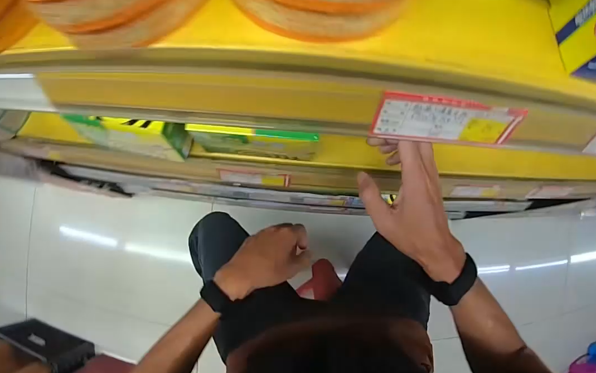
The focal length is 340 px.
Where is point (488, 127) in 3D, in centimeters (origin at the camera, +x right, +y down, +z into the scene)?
(11.7, -3.1, 18.3)

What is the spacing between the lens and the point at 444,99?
165 millimetres

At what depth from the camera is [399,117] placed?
7.05 inches

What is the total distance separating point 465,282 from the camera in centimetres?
33.2

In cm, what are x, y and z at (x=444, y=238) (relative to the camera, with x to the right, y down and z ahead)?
(15.4, 5.8, 33.4)

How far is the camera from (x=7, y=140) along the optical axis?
402mm

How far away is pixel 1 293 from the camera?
950 mm

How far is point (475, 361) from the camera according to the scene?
0.346 m

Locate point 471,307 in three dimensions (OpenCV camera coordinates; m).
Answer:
(0.191, 0.137, 0.325)

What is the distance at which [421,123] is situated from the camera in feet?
0.600

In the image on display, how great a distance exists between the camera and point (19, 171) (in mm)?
418

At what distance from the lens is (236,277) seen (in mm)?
406
